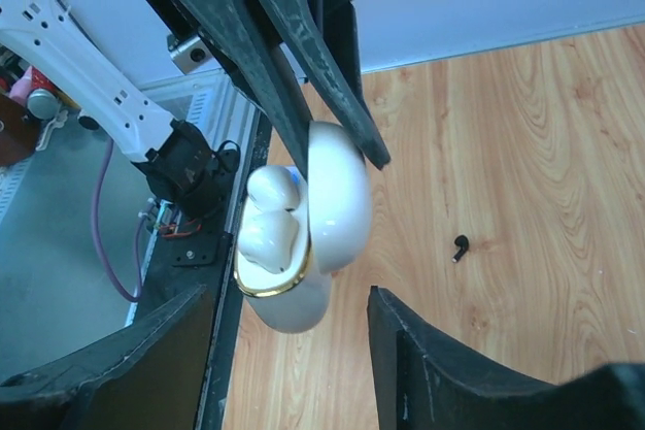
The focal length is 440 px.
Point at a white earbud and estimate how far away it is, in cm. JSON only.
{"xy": [269, 231], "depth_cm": 11.4}
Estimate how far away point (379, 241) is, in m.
0.542
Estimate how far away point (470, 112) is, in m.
0.599
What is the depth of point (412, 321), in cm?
10.8
